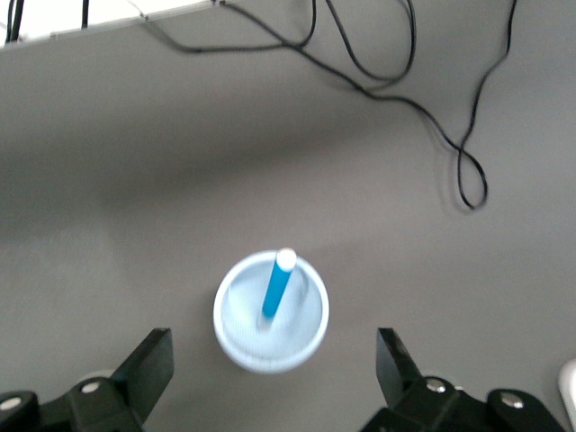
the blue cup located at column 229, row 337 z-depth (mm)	277
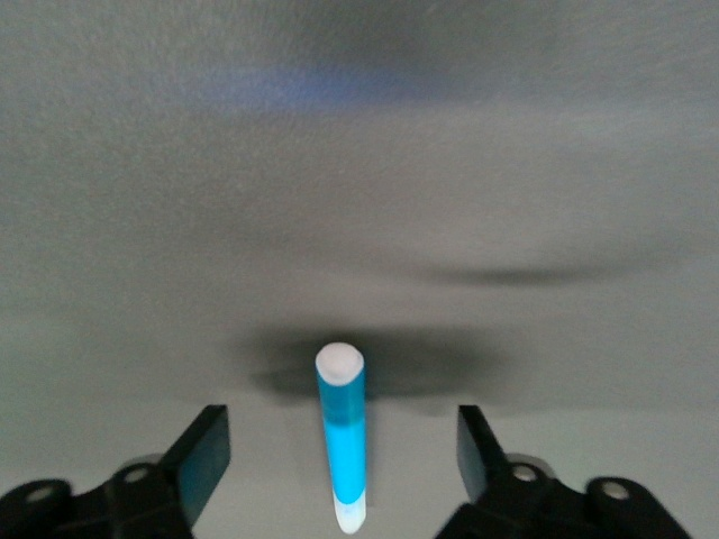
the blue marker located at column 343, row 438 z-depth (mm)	147
